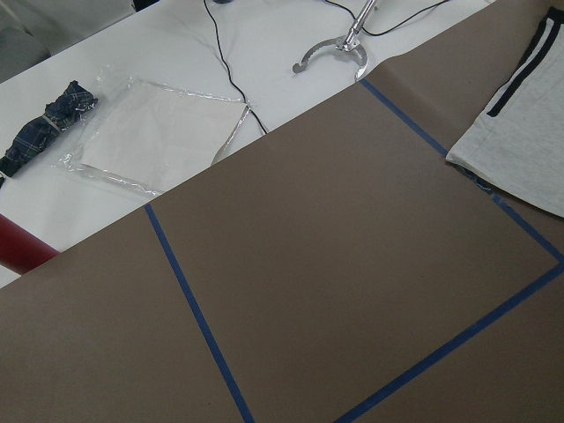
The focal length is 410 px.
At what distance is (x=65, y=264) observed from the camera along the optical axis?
1.978 feet

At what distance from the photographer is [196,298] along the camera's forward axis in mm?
538

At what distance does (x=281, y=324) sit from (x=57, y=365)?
29.6 centimetres

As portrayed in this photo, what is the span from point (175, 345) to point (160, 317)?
4.4 cm

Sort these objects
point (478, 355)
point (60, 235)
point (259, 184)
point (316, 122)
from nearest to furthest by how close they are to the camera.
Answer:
point (478, 355) < point (259, 184) < point (316, 122) < point (60, 235)

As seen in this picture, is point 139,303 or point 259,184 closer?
point 139,303

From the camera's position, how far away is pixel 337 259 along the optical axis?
0.528 meters

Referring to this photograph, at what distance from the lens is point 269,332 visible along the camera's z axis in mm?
498

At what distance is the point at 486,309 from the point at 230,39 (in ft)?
2.627

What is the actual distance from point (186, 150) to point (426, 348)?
0.569 metres

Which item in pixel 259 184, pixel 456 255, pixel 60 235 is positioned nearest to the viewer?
pixel 456 255

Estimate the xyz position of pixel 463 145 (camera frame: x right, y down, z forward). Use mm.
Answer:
(253, -95, 573)

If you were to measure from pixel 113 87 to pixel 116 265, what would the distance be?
538 mm

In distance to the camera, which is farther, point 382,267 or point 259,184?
point 259,184

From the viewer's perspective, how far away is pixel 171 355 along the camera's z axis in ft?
1.659

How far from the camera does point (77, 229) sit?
0.761 metres

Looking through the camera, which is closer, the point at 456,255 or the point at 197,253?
the point at 456,255

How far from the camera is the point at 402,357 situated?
45.6cm

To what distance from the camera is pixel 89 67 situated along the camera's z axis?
1.005 m

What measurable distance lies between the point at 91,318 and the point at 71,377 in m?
0.075

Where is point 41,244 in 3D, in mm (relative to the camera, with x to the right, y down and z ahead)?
(-398, 51, 677)

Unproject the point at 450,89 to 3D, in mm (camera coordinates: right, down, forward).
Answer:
(261, -193, 635)

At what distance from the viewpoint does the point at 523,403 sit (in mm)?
414
